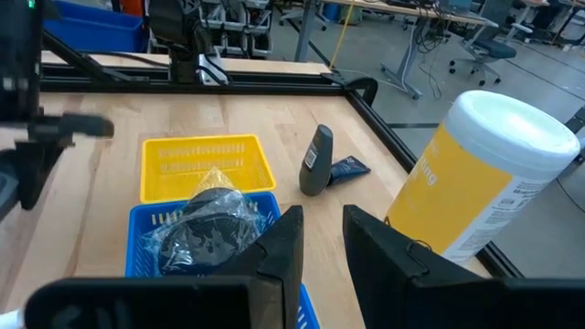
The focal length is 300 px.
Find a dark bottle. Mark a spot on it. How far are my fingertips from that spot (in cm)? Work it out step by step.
Where the fingertips would meet: at (321, 217), depth ≈ 10.9 cm
Dark bottle: at (315, 165), depth ≈ 40.0 cm
Forward = object depth − fingertip depth = 40.0 − 10.9 = 29.1 cm
Right of the fingertips ≈ 2.0 cm
Down from the fingertips ≈ -2.0 cm
Straight-line distance = √(forward² + right² + down²) = √(29.1² + 2.0² + (-2.0)²) = 29.2 cm
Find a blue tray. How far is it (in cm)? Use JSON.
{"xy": [149, 215], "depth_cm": 30.5}
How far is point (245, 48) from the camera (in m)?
2.256
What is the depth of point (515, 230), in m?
1.786
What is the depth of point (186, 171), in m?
0.419
